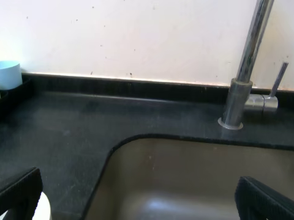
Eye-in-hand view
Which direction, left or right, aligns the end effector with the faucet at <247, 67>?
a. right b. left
a. right
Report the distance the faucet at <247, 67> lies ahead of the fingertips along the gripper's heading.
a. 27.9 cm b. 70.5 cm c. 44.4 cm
a. 27.9 cm
